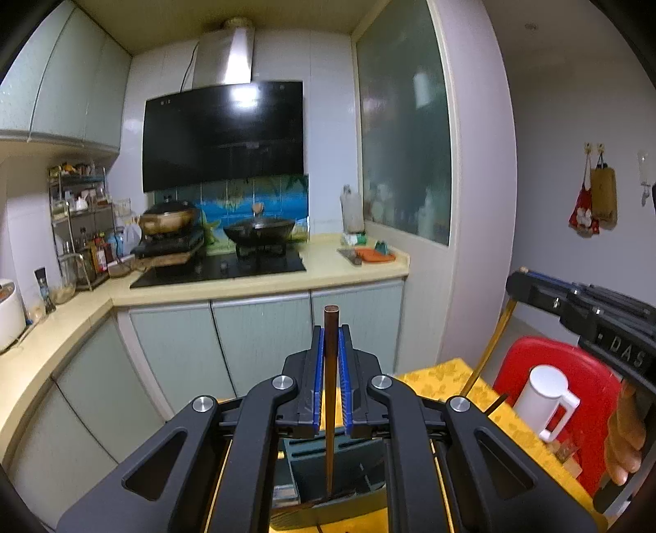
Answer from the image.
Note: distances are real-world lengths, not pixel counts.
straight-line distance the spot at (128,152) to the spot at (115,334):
101.1 cm.
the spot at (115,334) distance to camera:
71.9 cm.
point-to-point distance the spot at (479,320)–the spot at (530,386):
37.8 cm.
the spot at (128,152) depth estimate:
98.0 cm.
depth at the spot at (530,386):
45.3 cm.
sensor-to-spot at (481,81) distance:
53.2 cm.
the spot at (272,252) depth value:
116.2 cm.
